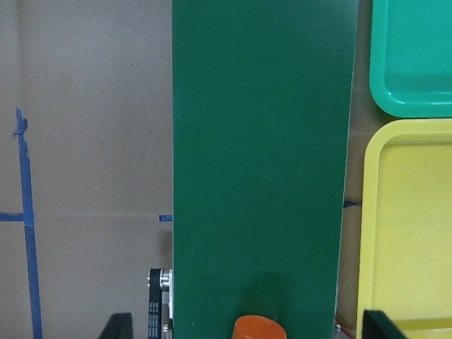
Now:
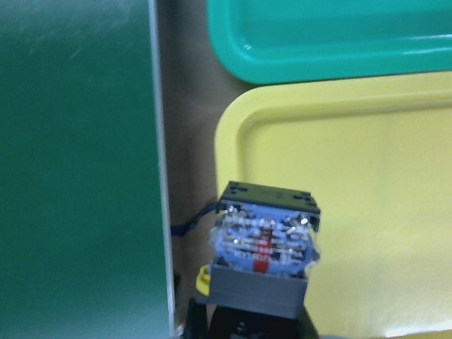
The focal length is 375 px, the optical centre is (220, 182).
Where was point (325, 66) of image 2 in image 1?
[447, 107]
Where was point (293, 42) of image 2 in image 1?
[418, 89]
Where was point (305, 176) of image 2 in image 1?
[418, 186]
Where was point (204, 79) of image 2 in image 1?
[352, 111]
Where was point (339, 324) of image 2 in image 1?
[434, 305]
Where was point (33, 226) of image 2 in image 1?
[253, 203]
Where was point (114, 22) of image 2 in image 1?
[329, 73]
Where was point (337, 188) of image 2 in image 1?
[441, 197]
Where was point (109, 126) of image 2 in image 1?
[315, 139]
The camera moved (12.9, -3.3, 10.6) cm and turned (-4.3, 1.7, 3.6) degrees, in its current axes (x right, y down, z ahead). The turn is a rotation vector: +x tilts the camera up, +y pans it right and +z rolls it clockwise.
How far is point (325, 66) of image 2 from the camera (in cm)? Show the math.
In image 1: (447, 107)
Lens distortion: small
Without the rotation = (447, 107) rotated by (4.3, -1.7, -3.6) degrees = (430, 65)
Parallax in x = 430 - 325 = 105 px
Pixels from centre = 430 - 220 = 210 px
Depth = (focal length * move right - pixels from centre * move ahead) / parallax = (375 * 12.9 - 210 * 10.6) / 105 = (4837.5 - 2226) / 105 = 2611.5 / 105 = 24.9 cm
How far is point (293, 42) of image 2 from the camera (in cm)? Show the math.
In image 1: (418, 89)
Lens distortion: small
Without the rotation = (418, 89) rotated by (4.3, -1.7, -3.6) degrees = (401, 48)
Parallax in x = 401 - 293 = 108 px
Pixels from centre = 401 - 220 = 181 px
Depth = (focal length * move right - pixels from centre * move ahead) / parallax = (375 * 12.9 - 181 * 10.6) / 108 = (4837.5 - 1918.6) / 108 = 2918.9 / 108 = 27.0 cm
